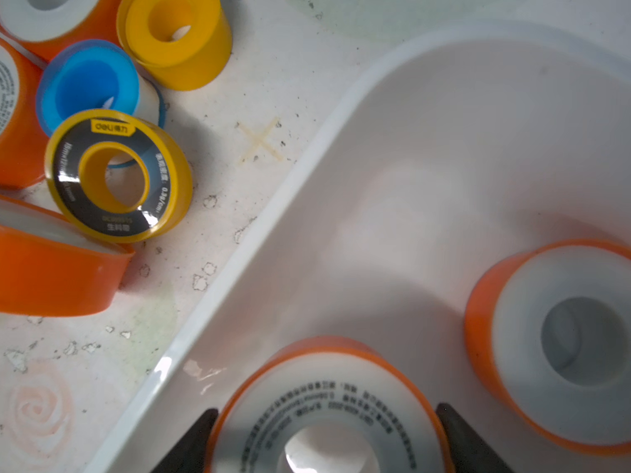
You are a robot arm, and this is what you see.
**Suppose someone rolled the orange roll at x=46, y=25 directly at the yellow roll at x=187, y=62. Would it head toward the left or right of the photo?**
right

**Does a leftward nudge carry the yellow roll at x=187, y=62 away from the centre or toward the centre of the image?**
away from the centre

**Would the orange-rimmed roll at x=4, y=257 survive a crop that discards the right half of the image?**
yes

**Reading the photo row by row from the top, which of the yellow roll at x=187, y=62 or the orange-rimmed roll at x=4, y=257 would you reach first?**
the yellow roll

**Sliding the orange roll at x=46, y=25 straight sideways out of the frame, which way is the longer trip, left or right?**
right

